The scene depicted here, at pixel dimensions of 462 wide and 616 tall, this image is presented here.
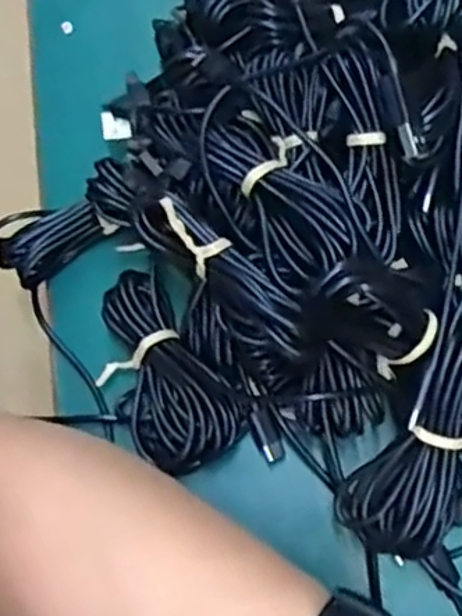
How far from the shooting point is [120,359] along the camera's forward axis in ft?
1.229

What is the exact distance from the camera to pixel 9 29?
53.8 cm

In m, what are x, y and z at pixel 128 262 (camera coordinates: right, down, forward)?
(-0.046, -0.021, 0.387)

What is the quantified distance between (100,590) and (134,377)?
0.098 meters

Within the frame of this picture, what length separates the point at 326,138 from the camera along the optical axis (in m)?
0.353

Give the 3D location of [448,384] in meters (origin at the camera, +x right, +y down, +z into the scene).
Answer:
(0.080, 0.028, 0.316)

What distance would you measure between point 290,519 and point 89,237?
0.154 meters

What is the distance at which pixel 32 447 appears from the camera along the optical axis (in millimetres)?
317

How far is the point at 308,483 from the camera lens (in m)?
0.370

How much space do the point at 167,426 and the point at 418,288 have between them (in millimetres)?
118

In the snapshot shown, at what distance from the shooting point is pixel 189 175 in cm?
35.3

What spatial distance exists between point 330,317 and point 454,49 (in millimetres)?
135

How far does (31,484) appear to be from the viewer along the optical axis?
311mm

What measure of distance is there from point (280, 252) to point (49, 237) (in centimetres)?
11.5

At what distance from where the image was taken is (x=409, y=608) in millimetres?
353

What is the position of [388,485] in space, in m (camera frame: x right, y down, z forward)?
(0.060, 0.068, 0.328)

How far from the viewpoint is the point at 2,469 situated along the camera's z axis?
309 mm

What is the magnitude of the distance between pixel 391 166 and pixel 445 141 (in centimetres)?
2.3
